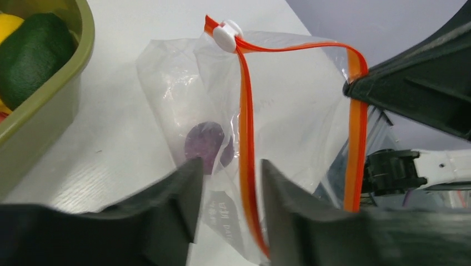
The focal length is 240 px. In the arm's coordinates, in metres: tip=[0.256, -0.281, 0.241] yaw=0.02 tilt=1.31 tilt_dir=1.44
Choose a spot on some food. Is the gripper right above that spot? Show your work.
Food: pixel (38, 48)
Going straight down, the gripper lands at: (157, 200)
Offset right in the image ≈ -0.138 m
Offset up in the image ≈ 0.100 m
Image right, in the arm's axes = (cos(yaw), sin(yaw)) = (cos(0.02), sin(0.02)) = (1.000, 0.020)
Image up, in the arm's axes = (-sin(yaw), cos(yaw)) = (-0.020, 1.000)
Move = offset right · image right + offset up · image up = -0.138 · (1.000, 0.020) + 0.100 · (-0.020, 1.000) = (-0.140, 0.097) m
Target = tip + move = (0.256, -0.281) + (-0.140, 0.097) = (0.116, -0.184) m
Length of the move = √((-0.140)² + 0.097²) = 0.170 m
Lined up (within 0.02 m)? 0.170 ≥ 0.02, so no
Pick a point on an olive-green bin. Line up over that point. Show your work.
Olive-green bin: pixel (35, 113)
Going straight down, the gripper lands at: (157, 200)
Offset right in the image ≈ -0.118 m
Offset up in the image ≈ 0.033 m
Image right, in the arm's axes = (cos(yaw), sin(yaw)) = (cos(0.02), sin(0.02)) = (1.000, 0.020)
Image up, in the arm's axes = (-sin(yaw), cos(yaw)) = (-0.020, 1.000)
Move = offset right · image right + offset up · image up = -0.118 · (1.000, 0.020) + 0.033 · (-0.020, 1.000) = (-0.119, 0.031) m
Target = tip + move = (0.256, -0.281) + (-0.119, 0.031) = (0.137, -0.250) m
Length of the move = √((-0.119)² + 0.031²) = 0.123 m
Lined up already (within 0.02 m)? 0.123 ≥ 0.02, so no
